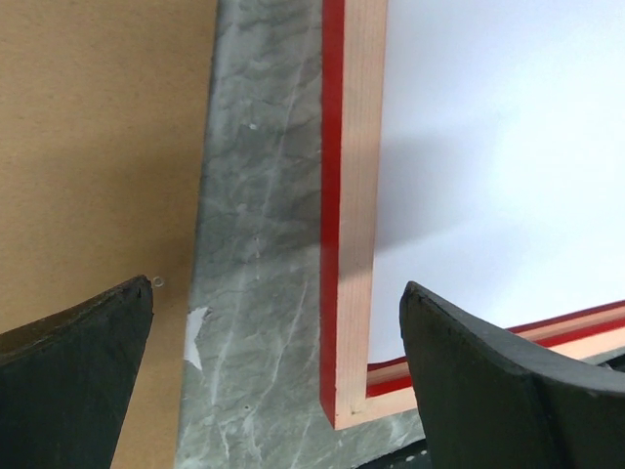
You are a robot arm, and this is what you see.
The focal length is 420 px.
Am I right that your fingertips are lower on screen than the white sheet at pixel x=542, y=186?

Yes.

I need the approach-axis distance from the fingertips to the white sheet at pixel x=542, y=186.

The along-axis distance from the fingertips to the white sheet at pixel x=542, y=186 works out to 81 mm.

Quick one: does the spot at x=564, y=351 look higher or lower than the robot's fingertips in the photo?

The spot at x=564, y=351 is lower in the photo.

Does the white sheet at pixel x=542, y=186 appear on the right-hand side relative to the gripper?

yes

